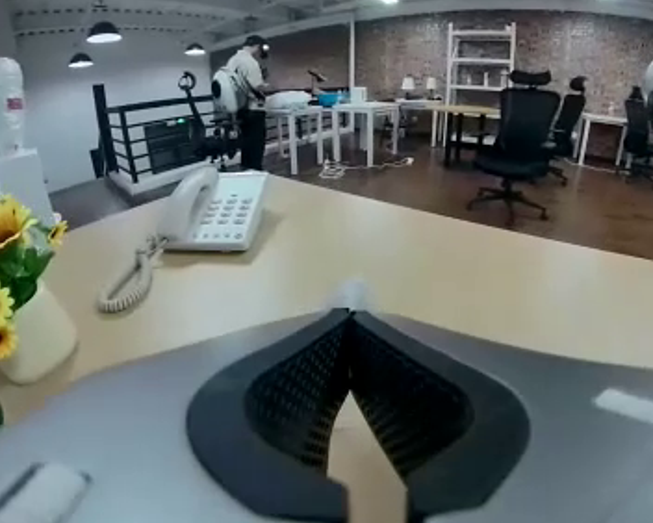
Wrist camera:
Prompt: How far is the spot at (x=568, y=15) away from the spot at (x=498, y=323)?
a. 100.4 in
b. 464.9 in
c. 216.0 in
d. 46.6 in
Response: c

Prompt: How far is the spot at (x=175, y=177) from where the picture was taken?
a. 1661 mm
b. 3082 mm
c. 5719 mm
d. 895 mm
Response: b

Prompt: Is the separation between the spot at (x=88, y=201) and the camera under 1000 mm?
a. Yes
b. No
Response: b

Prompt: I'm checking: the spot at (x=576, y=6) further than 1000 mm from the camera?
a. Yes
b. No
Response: a

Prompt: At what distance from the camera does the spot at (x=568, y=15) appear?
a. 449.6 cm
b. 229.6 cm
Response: b

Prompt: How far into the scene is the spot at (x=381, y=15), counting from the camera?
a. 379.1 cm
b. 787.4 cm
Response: a

